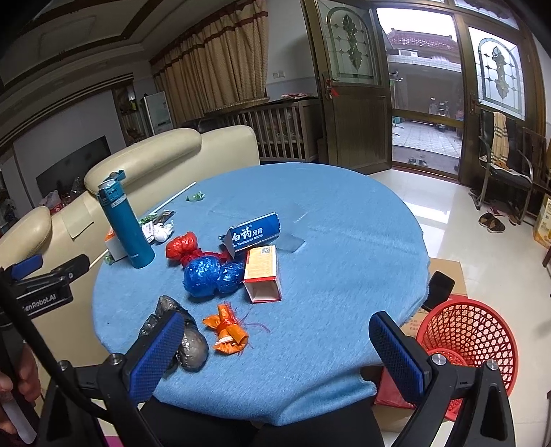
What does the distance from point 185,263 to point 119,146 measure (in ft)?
15.336

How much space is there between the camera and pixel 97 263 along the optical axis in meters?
0.520

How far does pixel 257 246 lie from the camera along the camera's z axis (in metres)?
0.380

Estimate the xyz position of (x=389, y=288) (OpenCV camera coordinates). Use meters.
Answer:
(0.181, 0.099, 0.309)

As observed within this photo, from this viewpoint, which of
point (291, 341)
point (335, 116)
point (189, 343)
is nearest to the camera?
point (189, 343)

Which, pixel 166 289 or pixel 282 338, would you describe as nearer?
pixel 282 338

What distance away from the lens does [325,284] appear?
1.121ft

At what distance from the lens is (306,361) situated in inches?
9.22

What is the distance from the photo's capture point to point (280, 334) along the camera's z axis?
27.6 centimetres

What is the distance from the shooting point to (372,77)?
1.767 metres

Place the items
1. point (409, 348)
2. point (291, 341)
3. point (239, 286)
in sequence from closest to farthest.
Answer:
point (409, 348) < point (291, 341) < point (239, 286)

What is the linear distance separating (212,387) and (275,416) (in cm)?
8.8

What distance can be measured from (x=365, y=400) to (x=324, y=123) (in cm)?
202.5

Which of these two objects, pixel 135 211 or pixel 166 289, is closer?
pixel 166 289

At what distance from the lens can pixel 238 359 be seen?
0.820 feet

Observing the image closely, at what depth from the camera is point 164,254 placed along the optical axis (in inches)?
19.28

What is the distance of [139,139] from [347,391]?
5.133 metres

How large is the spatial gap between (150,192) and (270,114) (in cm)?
182.4

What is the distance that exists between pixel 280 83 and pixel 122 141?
334.0cm

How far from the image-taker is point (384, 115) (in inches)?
79.24

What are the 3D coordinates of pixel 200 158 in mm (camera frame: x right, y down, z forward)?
(-336, -298, 937)

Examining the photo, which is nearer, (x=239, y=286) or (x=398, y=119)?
(x=239, y=286)

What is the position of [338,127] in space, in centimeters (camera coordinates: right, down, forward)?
(57.7, -90.4, 187.6)
